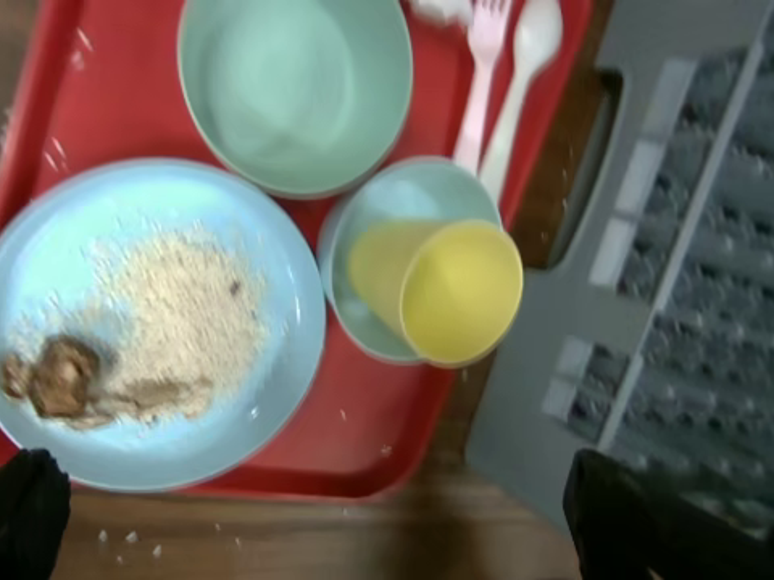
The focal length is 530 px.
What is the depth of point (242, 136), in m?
0.290
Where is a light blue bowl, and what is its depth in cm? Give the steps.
Position in the image: (131, 198)
Opposite edges: (4, 233), (291, 413)
Size in pixels = √((291 - 4)² + (413 - 233)²) = 339 px
Actual size ≈ 18.5 cm
Distance = focal length × actual size / size in pixels = 530 × 18.5 / 339 = 28.9 cm
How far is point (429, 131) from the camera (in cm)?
33.7
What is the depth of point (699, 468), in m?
0.419
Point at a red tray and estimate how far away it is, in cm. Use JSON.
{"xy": [99, 99], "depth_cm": 26.2}
